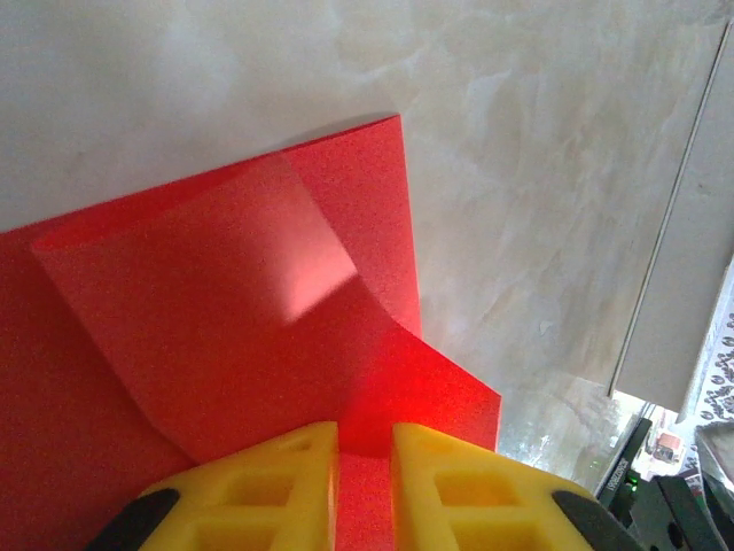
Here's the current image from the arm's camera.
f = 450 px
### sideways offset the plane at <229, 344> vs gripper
Left by 21 mm.

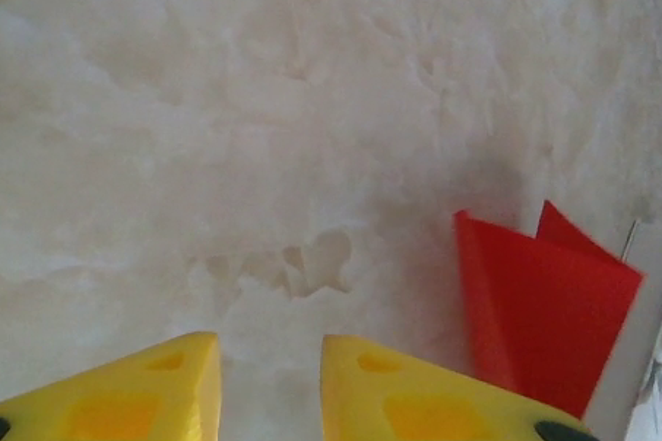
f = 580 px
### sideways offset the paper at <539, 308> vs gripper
Right by 125 mm.

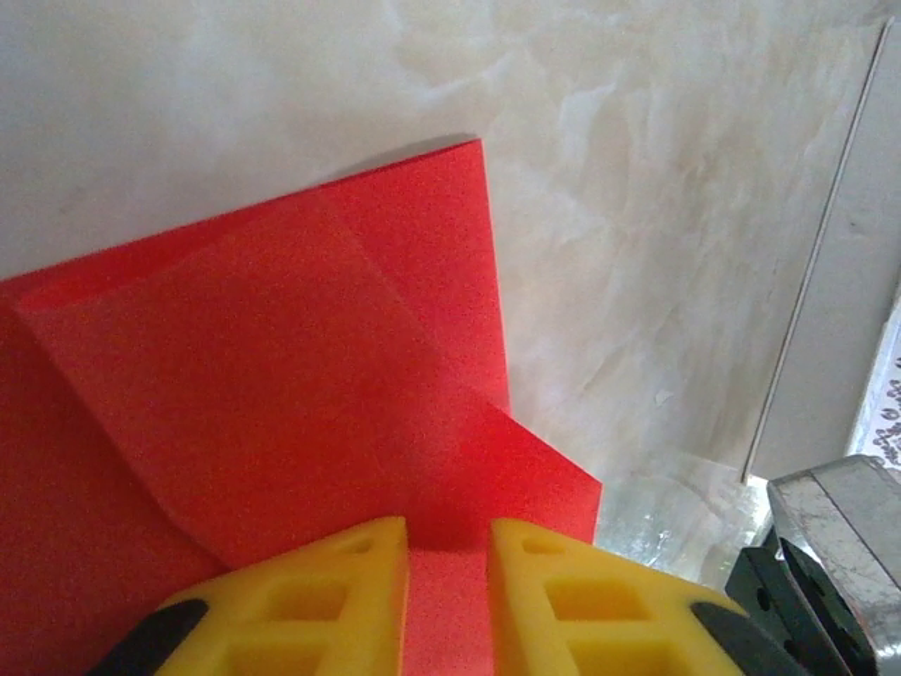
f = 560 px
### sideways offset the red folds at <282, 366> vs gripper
Left by 21 mm.

